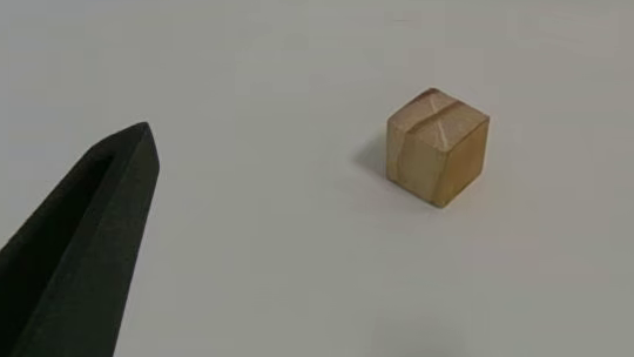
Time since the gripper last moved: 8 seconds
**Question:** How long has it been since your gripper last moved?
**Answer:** 8 seconds.

**Question:** What's the distance from my viewpoint to the point at (476, 310)?
**Answer:** about 0.219 meters

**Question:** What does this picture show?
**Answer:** It shows a wooden block resting on a plain light surface, with a dark gripper finger at the left edge.

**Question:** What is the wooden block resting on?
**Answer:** A plain, light-coloured surface.

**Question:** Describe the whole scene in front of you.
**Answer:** A single wooden cube with darker grain bands sits on a plain, pale grey-white surface. A dark, pointed gripper finger reaches in from the lower left. Nothing else stands on the visible part of the surface.

**Question:** What's the depth of the small wooden cube located at (436, 147) in this frame?
**Answer:** about 0.236 meters

